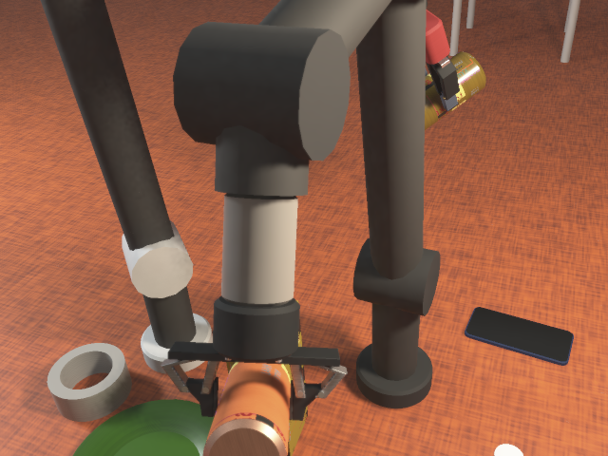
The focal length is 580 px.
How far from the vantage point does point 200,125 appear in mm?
390

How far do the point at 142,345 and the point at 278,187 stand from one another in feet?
2.069

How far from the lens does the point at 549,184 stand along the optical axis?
132.7 centimetres

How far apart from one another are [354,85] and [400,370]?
1308 mm

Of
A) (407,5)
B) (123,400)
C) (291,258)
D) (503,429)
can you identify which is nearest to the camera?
(291,258)

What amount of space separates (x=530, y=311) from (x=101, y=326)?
73.7cm

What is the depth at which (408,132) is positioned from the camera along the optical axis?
1.920ft

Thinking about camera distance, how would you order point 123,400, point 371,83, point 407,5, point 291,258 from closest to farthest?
1. point 291,258
2. point 407,5
3. point 371,83
4. point 123,400

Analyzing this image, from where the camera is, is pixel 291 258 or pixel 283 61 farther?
pixel 291 258

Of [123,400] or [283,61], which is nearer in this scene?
[283,61]

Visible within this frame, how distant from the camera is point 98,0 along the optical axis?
0.638 metres

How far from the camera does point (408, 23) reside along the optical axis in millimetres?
511

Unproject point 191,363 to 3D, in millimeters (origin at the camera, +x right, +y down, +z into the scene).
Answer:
(-175, 210, 906)

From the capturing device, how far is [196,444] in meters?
0.796

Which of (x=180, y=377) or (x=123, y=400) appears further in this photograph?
(x=123, y=400)

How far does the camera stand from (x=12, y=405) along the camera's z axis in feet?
2.882

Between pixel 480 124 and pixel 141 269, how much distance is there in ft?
3.748

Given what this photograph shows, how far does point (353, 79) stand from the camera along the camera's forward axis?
1.994 m

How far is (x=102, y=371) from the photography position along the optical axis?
921 mm

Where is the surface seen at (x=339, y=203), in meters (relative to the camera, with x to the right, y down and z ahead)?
(0.080, -0.055, 1.312)

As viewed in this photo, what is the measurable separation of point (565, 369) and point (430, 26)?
1.766 ft

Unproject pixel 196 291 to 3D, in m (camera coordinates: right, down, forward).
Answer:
(-0.200, 0.117, 1.081)

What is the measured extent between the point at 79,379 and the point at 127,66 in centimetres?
165.2
